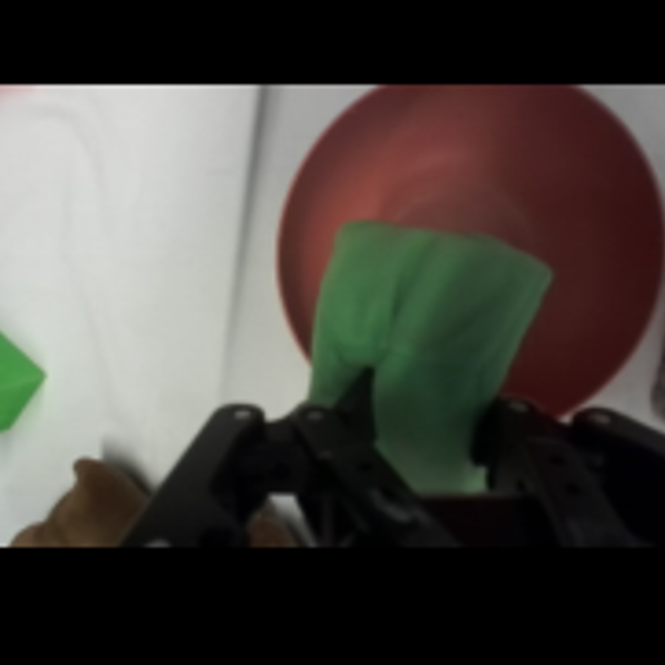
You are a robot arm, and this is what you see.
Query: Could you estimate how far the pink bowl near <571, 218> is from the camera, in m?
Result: Depth: 0.226 m.
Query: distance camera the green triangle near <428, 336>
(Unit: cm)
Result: It's roughly 13.0 cm from the lens.
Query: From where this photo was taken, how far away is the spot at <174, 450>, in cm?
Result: 30.9 cm from the camera.
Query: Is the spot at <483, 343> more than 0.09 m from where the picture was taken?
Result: Yes.
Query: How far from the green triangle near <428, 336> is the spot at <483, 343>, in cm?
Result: approx 1.6 cm
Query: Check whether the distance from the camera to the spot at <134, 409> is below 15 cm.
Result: No.
